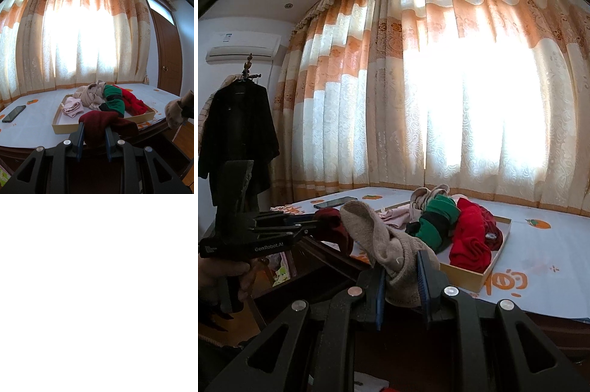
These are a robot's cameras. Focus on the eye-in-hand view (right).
Taking depth into account, the beige garment at x=389, y=241 and the surface at x=472, y=258 are 171 mm apart.
Out of the surface at x=337, y=191 and the beige garment at x=389, y=241, the one further from the camera is the surface at x=337, y=191.
Measured from the camera, the farther of the surface at x=347, y=263 and the surface at x=387, y=266 is the surface at x=347, y=263.
Measured in 3D, the distance from the surface at x=328, y=132 to the surface at x=407, y=121 is 536 mm.
The estimated depth of the surface at x=407, y=121 from the camera is 778 mm.
Out of the surface at x=472, y=258 and the surface at x=309, y=112, closest to the camera is the surface at x=472, y=258.
Along the camera's viewing axis, the surface at x=328, y=132 is 1047 mm out.
A string stretched from the surface at x=337, y=191 to the surface at x=387, y=266 would measure 1073 mm.
